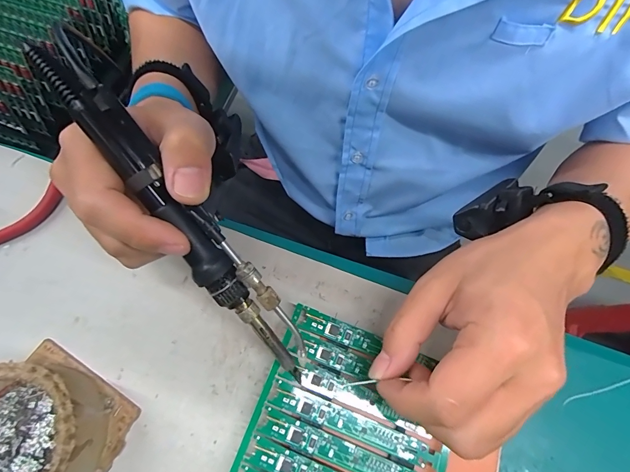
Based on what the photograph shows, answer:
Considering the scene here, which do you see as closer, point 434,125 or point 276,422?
point 276,422

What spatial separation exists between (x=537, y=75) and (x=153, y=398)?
1.094 ft

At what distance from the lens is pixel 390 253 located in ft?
1.55

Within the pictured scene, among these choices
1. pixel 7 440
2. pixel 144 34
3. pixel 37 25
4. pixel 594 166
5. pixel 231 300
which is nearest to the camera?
pixel 231 300

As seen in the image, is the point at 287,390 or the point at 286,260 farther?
the point at 286,260

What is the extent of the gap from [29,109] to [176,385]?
0.58m

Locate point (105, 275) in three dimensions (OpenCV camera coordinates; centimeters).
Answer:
(-15.9, 3.0, 26.1)

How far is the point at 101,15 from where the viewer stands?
635 millimetres

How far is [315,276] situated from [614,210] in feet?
0.66

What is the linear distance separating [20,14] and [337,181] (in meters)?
0.63

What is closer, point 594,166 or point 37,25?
point 594,166

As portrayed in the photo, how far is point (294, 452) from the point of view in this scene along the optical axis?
0.21m

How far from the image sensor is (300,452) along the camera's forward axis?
212mm

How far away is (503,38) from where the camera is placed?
0.22 meters

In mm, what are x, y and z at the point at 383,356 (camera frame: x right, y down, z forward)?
(39, 67, 196)

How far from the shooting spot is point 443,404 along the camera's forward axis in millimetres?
154

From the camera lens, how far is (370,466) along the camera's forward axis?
21.2 cm

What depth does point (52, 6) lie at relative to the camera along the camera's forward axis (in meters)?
0.57

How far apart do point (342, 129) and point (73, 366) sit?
28.6 centimetres

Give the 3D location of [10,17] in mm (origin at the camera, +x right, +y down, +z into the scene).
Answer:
(-505, -364, 564)

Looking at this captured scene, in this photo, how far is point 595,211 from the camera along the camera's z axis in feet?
0.72

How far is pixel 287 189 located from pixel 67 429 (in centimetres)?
33.5

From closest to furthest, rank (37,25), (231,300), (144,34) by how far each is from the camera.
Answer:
(231,300)
(144,34)
(37,25)
